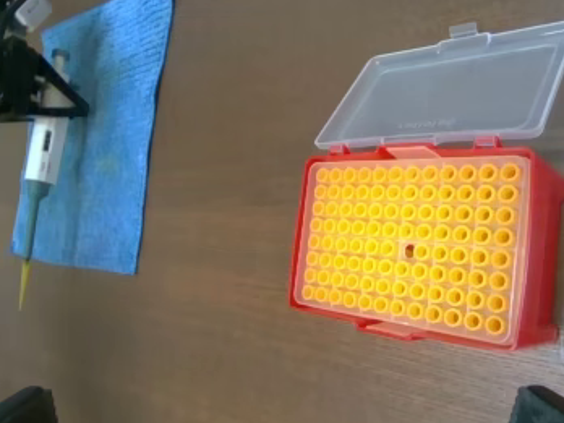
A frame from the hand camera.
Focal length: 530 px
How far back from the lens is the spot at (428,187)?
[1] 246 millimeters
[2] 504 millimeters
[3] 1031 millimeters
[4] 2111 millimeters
[1]
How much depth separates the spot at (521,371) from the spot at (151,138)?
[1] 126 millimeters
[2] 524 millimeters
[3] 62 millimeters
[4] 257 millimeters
[4]
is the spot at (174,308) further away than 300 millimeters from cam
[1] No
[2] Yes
[2]
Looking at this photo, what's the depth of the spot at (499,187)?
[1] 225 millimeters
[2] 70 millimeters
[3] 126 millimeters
[1]
